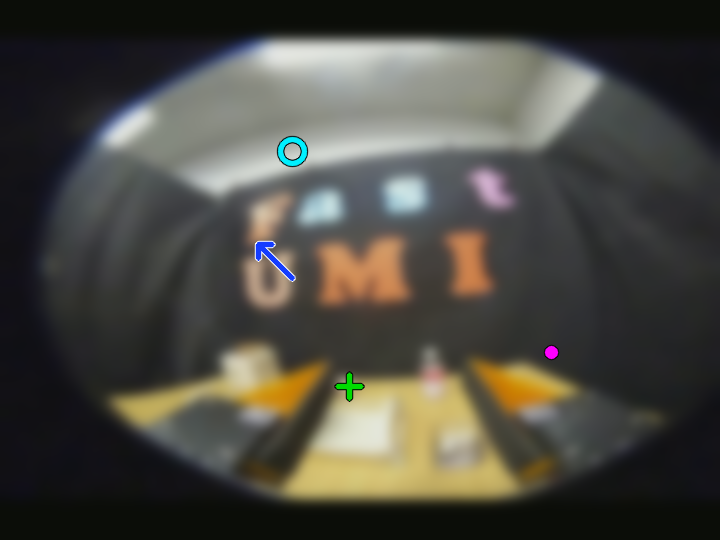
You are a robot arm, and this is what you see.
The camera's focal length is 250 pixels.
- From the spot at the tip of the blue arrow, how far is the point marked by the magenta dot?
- About 1.366 m
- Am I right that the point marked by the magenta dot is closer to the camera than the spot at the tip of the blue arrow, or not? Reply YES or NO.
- YES
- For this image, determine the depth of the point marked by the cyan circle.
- About 1.383 m
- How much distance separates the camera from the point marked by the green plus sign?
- About 0.709 m
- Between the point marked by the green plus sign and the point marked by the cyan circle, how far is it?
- About 1.526 m
